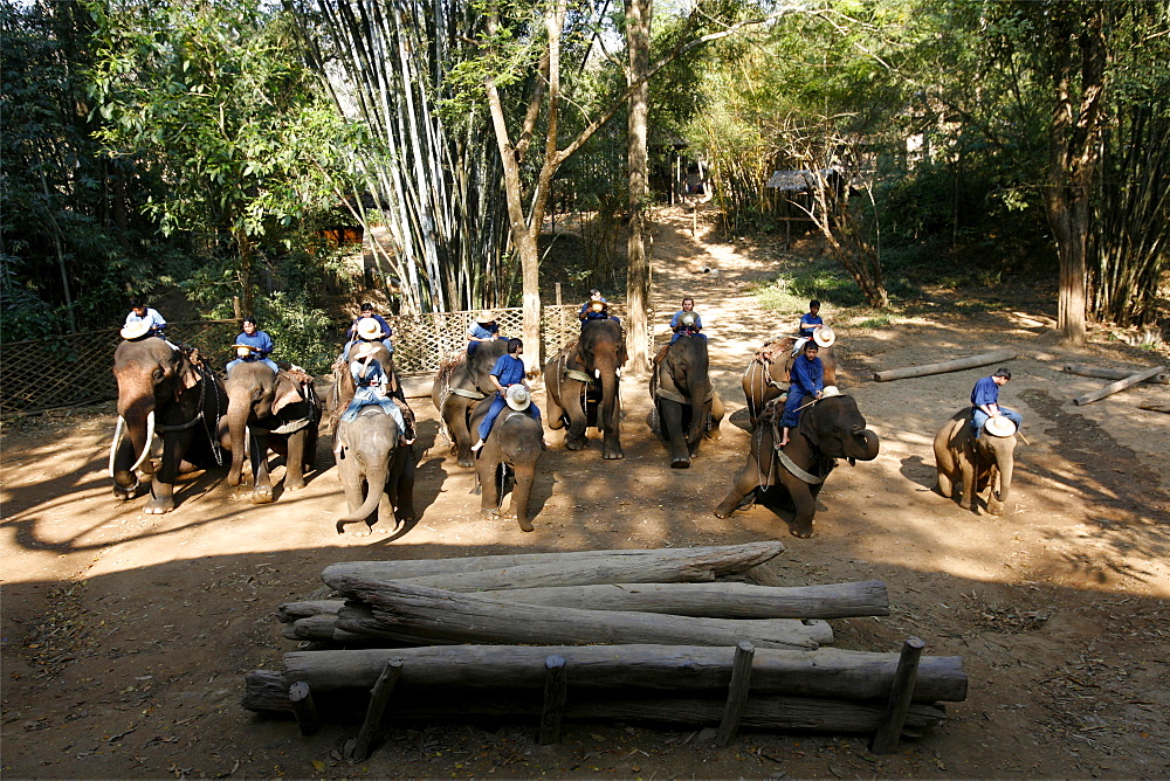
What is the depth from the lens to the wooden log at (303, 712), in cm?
386.5
